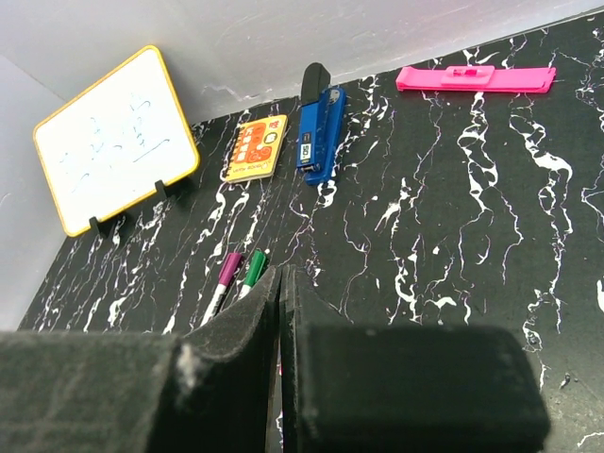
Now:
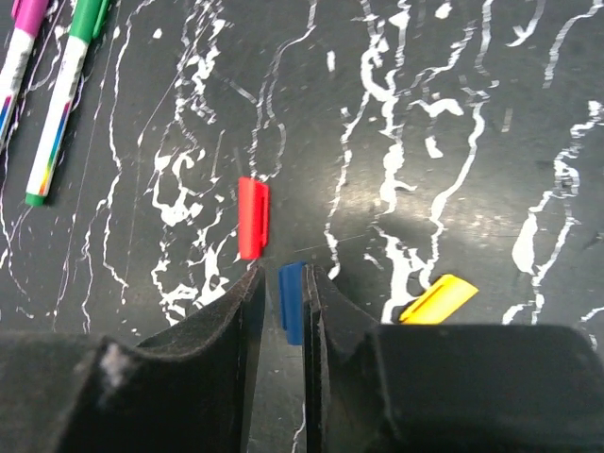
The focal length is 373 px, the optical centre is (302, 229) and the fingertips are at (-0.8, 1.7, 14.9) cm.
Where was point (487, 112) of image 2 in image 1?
[471, 302]
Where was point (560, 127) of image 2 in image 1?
[519, 307]
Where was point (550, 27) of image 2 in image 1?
[497, 252]
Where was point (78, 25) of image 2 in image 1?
[248, 278]
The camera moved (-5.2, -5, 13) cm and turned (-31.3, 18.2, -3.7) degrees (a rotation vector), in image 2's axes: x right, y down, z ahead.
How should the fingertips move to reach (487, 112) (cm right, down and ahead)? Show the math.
In image 1: (471, 302)
Lens distortion: small
Corrected for the turn = (471, 302) rotated by (31.3, -18.2, 3.7) degrees = (346, 99)
Shift in x = 346 - 487 = -141 px
Pixels from centre = 346 - 302 = 44 px
Depth = (focal length · move right - pixels from centre · move ahead) / shift = (373 · (-5.2) - 44 · 13) / (-141) = (-1939.6 - 572) / (-141) = -2511.6 / (-141) = 17.8 cm
Right of the camera = (x - centre x) · depth / focal length = (487 - 302) · 17.8 / 373 = 8.8 cm
Down from the camera = (y - centre y) · depth / focal length = (112 - 229) · 17.8 / 373 = -5.6 cm
From the fingertips = (right, down, depth) - fingertips = (8.8, -5.6, 17.8) - (-0.8, 1.7, 14.9) = (9.6, -7.3, 2.9) cm
If I closed now, would that point be between the fingertips? no
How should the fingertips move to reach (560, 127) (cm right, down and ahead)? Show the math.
In image 1: (519, 307)
Lens distortion: small
Corrected for the turn = (519, 307) rotated by (31.3, -18.2, 3.7) degrees = (385, 108)
Shift in x = 385 - 560 = -175 px
Pixels from centre = 385 - 302 = 83 px
Depth = (focal length · move right - pixels from centre · move ahead) / shift = (373 · (-5.2) - 83 · 13) / (-175) = (-1939.6 - 1079) / (-175) = -3018.6 / (-175) = 17.2 cm
Right of the camera = (x - centre x) · depth / focal length = (560 - 302) · 17.2 / 373 = 11.9 cm
Down from the camera = (y - centre y) · depth / focal length = (127 - 229) · 17.2 / 373 = -4.7 cm
From the fingertips = (right, down, depth) - fingertips = (11.9, -4.7, 17.2) - (-0.8, 1.7, 14.9) = (12.7, -6.4, 2.3) cm
If I closed now, would that point be between the fingertips? no
